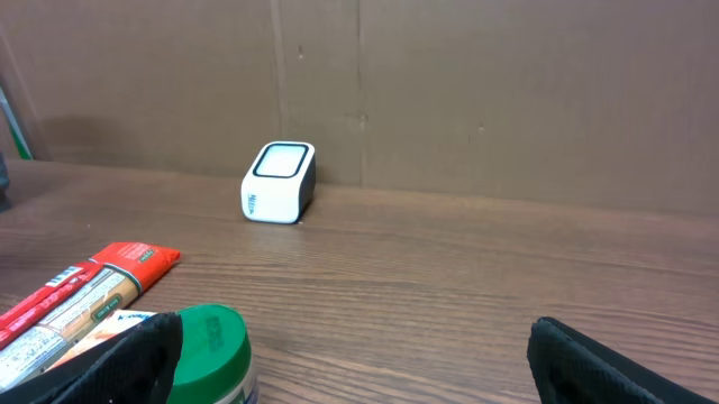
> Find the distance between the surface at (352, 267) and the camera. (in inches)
17.1
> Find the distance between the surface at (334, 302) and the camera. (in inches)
14.9
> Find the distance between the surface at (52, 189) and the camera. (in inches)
26.6
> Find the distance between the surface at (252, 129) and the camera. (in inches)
26.4
